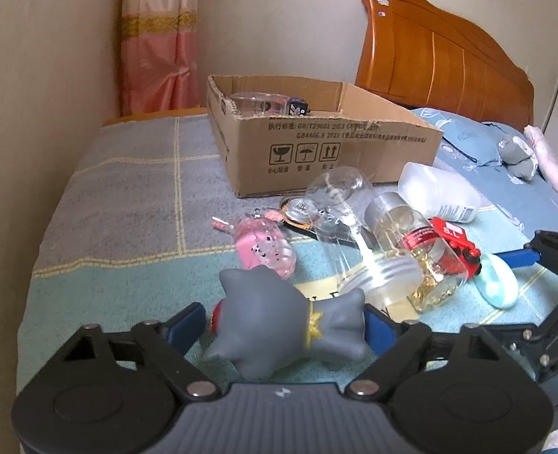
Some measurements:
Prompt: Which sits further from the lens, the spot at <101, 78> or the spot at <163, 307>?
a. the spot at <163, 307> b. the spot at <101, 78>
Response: b

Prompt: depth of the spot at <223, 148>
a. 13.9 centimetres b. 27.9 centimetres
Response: b

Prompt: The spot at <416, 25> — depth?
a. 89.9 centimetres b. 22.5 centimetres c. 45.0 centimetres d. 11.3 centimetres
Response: a

